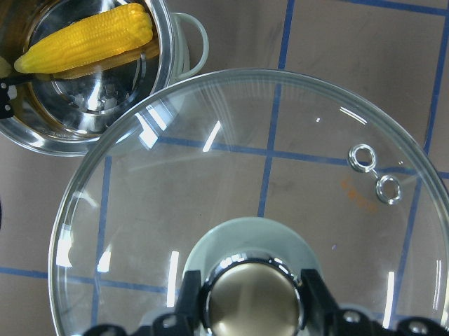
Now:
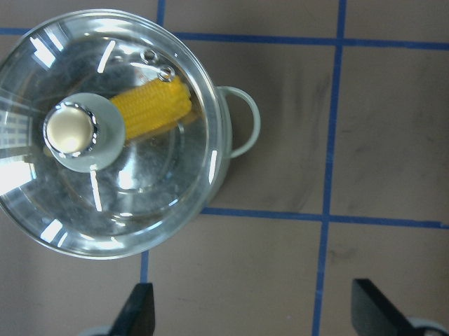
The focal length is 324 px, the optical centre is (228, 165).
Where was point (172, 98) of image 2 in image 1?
[135, 24]
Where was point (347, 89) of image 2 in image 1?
[297, 38]
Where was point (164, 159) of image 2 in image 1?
[126, 85]
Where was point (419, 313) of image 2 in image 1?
[344, 240]
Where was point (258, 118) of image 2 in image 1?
[207, 42]
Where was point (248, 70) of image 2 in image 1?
[210, 13]
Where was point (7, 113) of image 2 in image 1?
out of view
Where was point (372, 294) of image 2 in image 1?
on the gripper
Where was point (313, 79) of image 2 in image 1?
[268, 26]
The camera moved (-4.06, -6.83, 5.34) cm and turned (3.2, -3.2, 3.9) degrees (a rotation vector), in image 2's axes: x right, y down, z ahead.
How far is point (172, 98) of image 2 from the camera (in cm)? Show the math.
Match in image 1: (135, 24)
Lens distortion: small
Without the rotation = (135, 24) rotated by (-3.2, 3.2, -3.9) degrees = (148, 53)
Parallax in y = 53 - 98 = -45 px
Pixels from centre = 53 - 165 = -112 px
Depth = (focal length * move down - pixels from centre * move ahead) / parallax = (324 * (-6.83) - (-112) * 5.34) / (-45) = (-2212.92 - (-598.08)) / (-45) = -1614.84 / (-45) = 35.9 cm
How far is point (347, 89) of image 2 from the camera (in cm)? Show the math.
Match in image 1: (297, 38)
Lens distortion: small
Without the rotation = (297, 38) rotated by (-3.2, 3.2, -3.9) degrees = (306, 52)
Parallax in x = 306 - 347 = -41 px
Pixels from centre = 306 - 228 = 78 px
Depth = (focal length * move right - pixels from centre * move ahead) / parallax = (324 * (-4.06) - 78 * 5.34) / (-41) = (-1315.44 - 416.52) / (-41) = -1731.96 / (-41) = 42.2 cm
